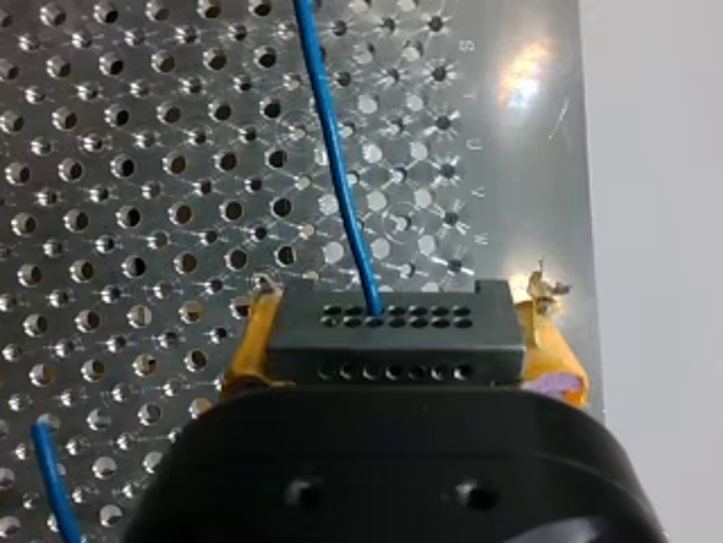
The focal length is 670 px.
[INFO] pixel (389,259) camera range: 285 mm
[INFO] pixel (529,111) camera range: 287 mm
[INFO] pixel (717,392) camera range: 306 mm
[INFO] pixel (640,240) camera range: 300 mm
[INFO] pixel (656,306) camera range: 302 mm
[INFO] pixel (150,202) camera range: 278 mm
